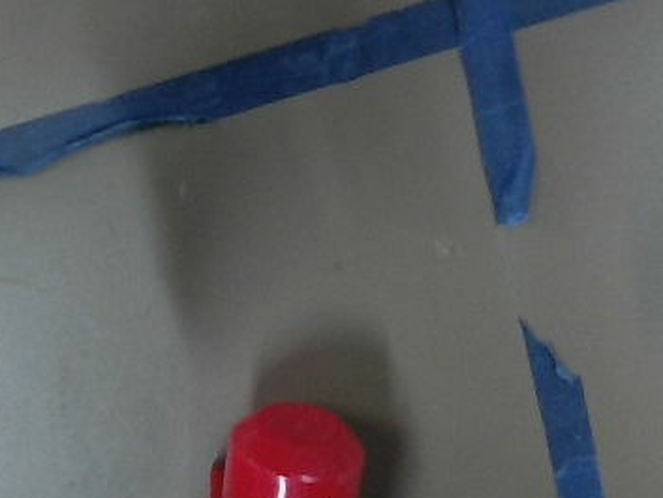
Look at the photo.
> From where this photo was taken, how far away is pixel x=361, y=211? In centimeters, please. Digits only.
17.7
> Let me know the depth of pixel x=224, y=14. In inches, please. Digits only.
6.3
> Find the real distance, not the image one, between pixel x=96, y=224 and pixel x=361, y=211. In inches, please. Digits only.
2.1
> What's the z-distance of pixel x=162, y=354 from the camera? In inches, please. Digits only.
7.1
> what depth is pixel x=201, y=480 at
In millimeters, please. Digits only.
192
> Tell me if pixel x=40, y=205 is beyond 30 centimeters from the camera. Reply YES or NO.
NO
